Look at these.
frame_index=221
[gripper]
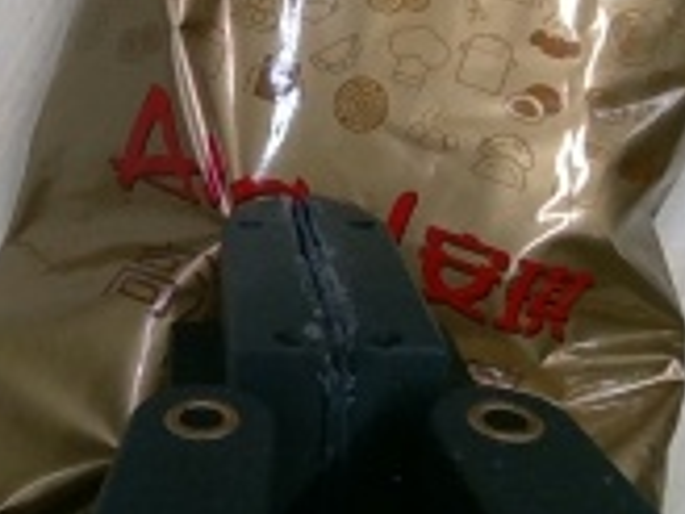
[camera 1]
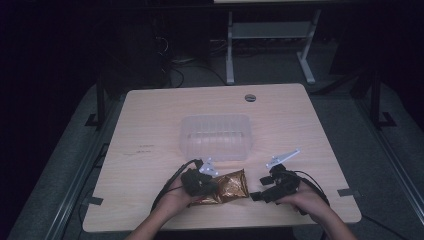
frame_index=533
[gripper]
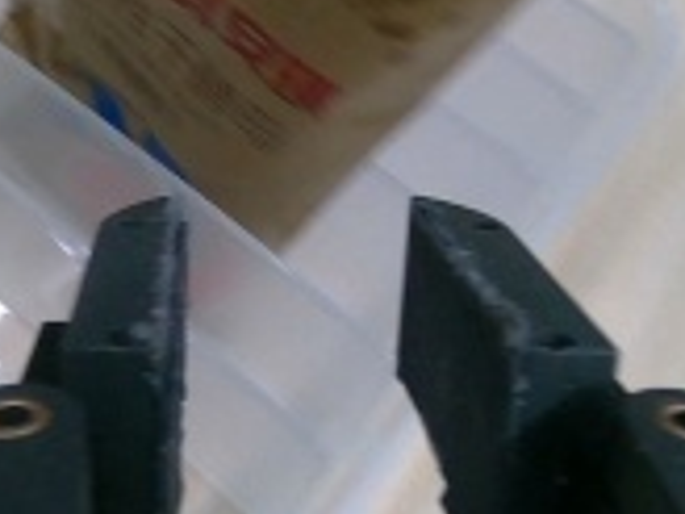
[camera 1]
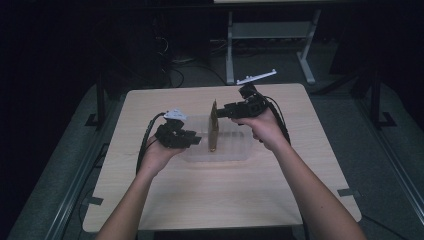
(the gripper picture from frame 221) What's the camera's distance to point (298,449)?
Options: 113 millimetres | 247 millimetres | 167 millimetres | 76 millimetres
76 millimetres
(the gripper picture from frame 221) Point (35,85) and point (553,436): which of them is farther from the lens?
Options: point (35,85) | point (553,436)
point (35,85)
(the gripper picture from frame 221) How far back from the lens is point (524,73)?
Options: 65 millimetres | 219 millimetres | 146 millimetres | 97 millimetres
97 millimetres
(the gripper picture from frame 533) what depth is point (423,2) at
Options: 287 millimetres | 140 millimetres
140 millimetres
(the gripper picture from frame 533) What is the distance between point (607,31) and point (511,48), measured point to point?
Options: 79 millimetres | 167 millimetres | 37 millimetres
37 millimetres
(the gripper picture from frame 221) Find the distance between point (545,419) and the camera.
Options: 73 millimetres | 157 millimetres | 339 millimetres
73 millimetres
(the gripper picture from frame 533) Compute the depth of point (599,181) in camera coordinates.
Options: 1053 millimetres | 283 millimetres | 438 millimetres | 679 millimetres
283 millimetres
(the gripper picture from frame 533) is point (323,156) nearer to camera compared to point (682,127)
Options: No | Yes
Yes
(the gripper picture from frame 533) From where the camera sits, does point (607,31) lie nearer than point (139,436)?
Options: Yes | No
No
